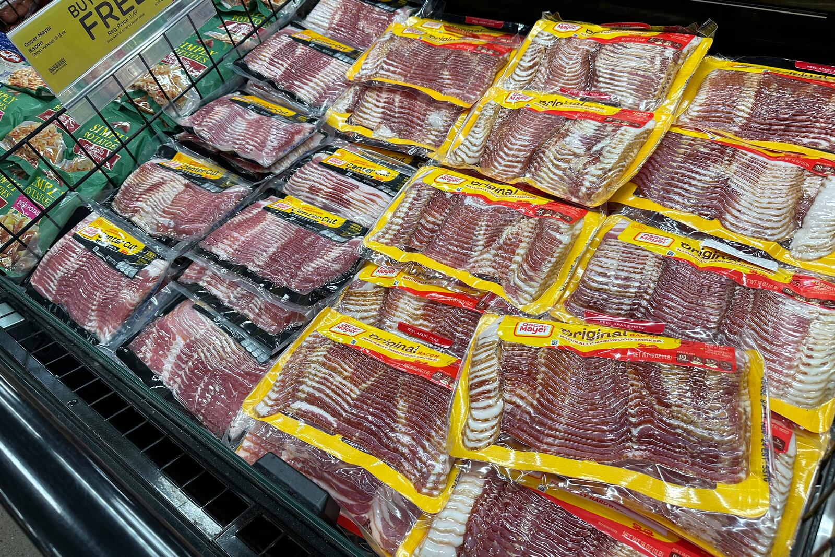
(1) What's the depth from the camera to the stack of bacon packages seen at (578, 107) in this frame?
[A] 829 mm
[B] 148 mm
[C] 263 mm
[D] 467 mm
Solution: A
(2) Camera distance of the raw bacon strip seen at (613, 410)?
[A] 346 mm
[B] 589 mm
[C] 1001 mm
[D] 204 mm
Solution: B
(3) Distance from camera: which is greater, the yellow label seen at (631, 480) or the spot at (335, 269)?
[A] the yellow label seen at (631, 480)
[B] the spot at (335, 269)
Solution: B
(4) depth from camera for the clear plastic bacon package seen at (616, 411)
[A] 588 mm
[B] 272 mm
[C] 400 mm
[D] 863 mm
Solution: A
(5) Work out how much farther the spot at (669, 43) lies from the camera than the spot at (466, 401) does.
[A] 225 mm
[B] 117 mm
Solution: A
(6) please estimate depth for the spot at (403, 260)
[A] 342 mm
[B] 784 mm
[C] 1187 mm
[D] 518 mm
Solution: B
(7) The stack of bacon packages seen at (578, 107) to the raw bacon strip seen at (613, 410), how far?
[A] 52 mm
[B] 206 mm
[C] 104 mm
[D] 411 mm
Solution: D
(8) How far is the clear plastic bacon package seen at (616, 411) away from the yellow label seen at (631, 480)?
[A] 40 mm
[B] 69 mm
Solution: B
